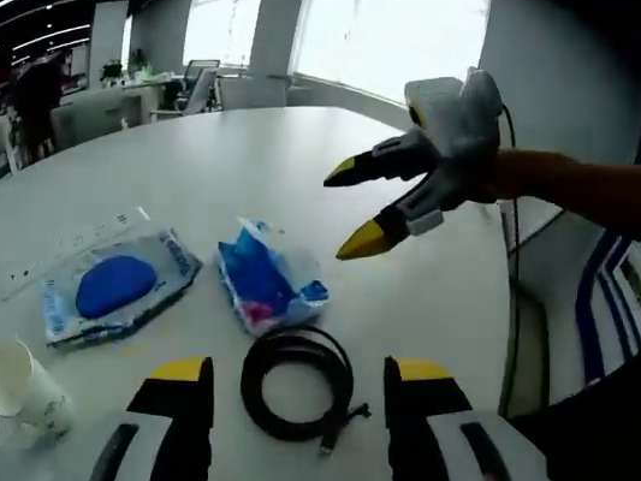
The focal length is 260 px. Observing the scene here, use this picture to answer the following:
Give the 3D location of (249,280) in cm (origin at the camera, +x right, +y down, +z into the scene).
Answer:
(-8.2, 4.7, 28.5)

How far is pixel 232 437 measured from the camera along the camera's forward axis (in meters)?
0.162

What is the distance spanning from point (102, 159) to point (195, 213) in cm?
41.8

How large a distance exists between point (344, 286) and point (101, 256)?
0.331 meters

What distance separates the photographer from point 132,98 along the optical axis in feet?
2.207

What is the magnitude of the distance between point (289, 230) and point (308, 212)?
6.1cm

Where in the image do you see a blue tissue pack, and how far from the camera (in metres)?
[262, 283], 0.283 metres

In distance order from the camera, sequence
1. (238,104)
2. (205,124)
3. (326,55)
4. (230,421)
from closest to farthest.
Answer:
1. (230,421)
2. (205,124)
3. (238,104)
4. (326,55)

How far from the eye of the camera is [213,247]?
326mm

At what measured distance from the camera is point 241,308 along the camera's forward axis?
10.22 inches

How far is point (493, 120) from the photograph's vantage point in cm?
15.4

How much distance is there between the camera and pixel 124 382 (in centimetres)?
16.3

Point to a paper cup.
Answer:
(25, 386)

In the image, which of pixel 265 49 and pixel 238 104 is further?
pixel 265 49

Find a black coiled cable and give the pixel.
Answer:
(297, 381)

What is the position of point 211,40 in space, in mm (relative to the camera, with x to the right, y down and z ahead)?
(-1529, -2873, 2574)

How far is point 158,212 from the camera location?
35.5 centimetres

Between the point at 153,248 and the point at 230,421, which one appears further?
the point at 153,248

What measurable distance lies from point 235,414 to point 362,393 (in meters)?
0.123

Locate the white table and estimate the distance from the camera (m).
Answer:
(300, 164), 0.571 m

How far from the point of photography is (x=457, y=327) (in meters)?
0.302
